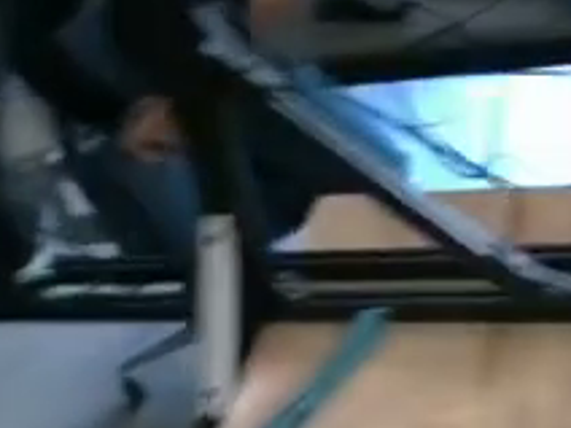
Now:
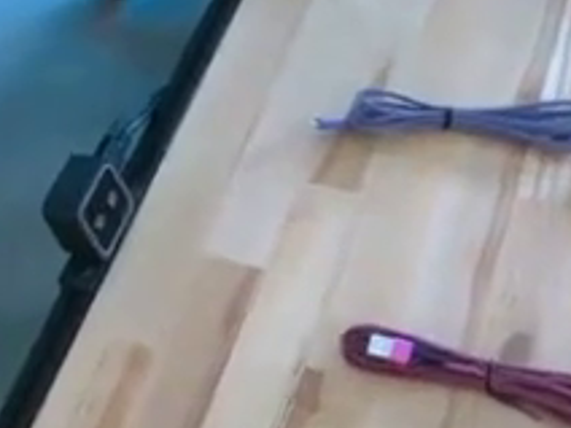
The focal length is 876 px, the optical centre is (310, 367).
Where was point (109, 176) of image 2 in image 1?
out of view
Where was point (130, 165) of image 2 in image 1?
out of view
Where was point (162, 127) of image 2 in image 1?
out of view
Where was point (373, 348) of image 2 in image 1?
out of view
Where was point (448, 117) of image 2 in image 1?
out of view
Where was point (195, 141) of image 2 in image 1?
out of view
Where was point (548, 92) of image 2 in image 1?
out of view
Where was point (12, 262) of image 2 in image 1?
out of view
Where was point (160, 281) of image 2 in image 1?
out of view
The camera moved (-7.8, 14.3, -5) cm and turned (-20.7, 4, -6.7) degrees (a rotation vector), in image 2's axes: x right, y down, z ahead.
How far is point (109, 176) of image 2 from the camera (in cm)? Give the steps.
Same point in image 1: out of view, so can't triangulate
Estimated depth ~ 52.2 cm
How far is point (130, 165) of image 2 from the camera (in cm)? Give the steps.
Same point in image 1: out of view, so can't triangulate
Estimated depth ~ 56.3 cm
